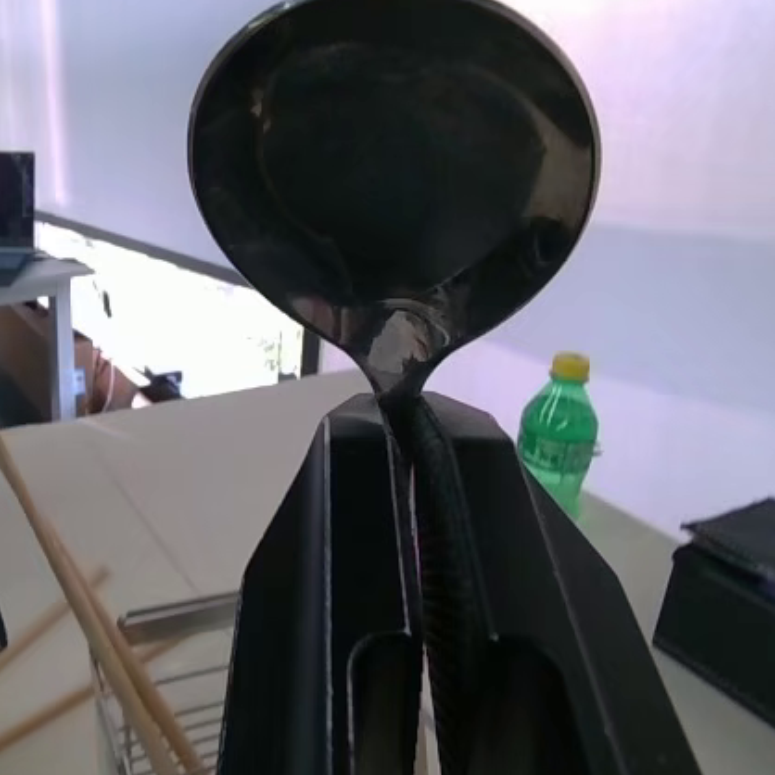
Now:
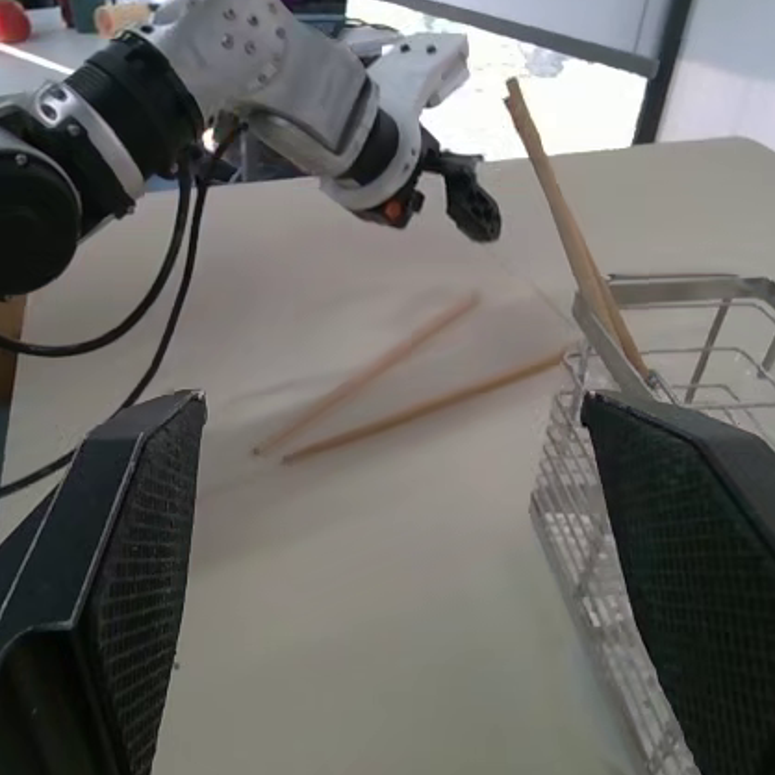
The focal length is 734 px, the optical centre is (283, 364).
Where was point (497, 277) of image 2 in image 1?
[136, 541]
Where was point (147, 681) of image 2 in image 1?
on the gripper
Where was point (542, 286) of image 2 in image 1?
[179, 547]
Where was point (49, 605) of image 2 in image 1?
on the gripper
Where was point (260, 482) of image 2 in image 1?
out of view
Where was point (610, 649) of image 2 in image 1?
out of view
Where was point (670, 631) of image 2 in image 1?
on the gripper
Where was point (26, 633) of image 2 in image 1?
on the gripper
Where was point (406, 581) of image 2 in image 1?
out of view
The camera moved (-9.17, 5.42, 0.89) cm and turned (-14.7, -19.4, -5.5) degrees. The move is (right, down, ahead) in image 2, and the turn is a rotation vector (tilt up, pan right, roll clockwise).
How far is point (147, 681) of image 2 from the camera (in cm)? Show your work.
In image 1: it moves with the camera, so can't triangulate
Depth ≈ 7.2 cm
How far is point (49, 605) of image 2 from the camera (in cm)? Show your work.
In image 1: it moves with the camera, so can't triangulate
Depth ≈ 5.9 cm
